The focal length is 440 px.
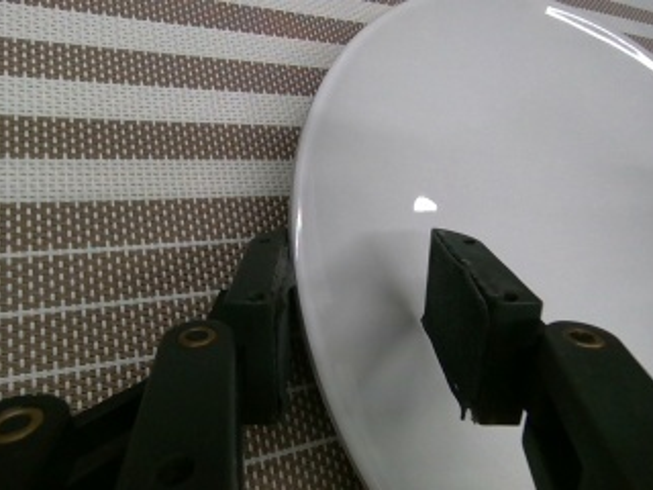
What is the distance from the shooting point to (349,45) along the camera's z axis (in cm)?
11.2

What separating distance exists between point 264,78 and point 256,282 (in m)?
0.08

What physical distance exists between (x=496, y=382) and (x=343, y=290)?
0.04 metres

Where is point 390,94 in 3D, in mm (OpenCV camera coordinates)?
(17, -40, 118)

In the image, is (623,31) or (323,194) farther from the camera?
(623,31)

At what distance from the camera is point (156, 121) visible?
0.12 m

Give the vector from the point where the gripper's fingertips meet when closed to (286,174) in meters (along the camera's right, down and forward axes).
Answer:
(-0.020, -0.027, 0.011)

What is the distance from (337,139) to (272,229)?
0.03 m

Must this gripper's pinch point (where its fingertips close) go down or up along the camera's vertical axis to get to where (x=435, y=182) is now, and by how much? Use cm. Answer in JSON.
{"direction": "up", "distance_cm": 2.5}

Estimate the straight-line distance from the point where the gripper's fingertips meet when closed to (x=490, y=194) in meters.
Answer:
0.05

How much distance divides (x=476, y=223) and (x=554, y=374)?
0.231ft

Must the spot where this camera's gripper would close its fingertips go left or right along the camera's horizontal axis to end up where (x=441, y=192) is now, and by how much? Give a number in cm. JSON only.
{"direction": "right", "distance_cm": 2.3}

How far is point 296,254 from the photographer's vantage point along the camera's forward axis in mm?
90

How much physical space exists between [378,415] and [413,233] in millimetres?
45

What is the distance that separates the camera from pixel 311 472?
9.8cm

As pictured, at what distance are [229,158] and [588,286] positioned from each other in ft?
0.39

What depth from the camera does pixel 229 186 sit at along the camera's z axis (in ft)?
0.38

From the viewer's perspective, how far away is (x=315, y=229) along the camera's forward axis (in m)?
0.09

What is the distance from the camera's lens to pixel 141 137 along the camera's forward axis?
0.11 metres

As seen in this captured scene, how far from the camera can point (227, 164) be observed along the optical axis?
11.9cm

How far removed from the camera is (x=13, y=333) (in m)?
0.09

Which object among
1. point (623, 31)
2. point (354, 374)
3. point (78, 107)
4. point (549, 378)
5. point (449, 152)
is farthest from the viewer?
point (623, 31)

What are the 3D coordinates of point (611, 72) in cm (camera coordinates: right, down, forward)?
(11.3, -6.8, 17.5)

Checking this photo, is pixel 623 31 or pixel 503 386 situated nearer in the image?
pixel 503 386

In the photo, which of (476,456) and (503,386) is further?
(476,456)

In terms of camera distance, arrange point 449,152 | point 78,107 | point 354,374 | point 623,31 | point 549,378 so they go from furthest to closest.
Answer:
point 623,31, point 449,152, point 78,107, point 354,374, point 549,378

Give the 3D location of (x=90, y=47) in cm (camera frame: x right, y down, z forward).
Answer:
(-6.2, -5.2, 11.5)
